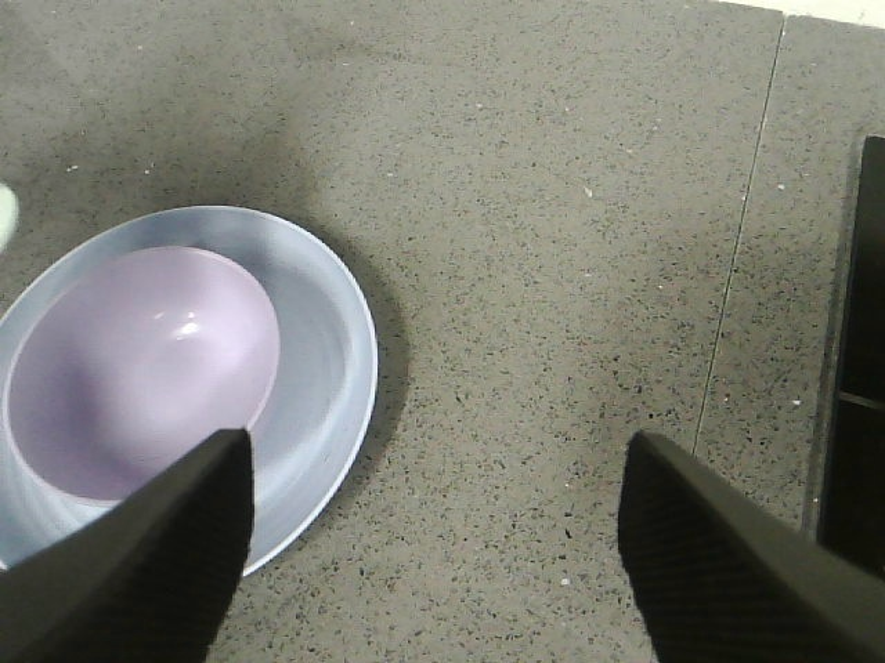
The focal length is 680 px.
To avoid the plate seen at (309, 434), does the gripper go right or left? Answer: Right.
Would a straight-line move of 20 centimeters from the gripper's fingertips be too short to reach the bowl seen at (152, 355)? Answer yes or no. Answer: Yes.
